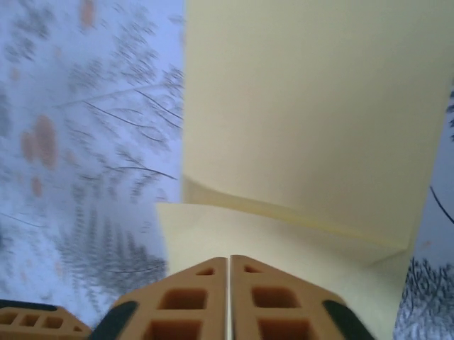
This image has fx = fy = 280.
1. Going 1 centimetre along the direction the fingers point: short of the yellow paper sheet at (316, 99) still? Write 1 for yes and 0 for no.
1
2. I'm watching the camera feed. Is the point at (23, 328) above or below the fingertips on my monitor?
below
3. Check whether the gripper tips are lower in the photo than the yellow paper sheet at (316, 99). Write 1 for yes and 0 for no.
1
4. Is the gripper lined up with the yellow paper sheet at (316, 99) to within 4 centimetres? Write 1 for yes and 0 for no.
0
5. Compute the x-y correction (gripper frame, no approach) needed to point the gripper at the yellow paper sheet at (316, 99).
3.0 centimetres right / 5.1 centimetres up
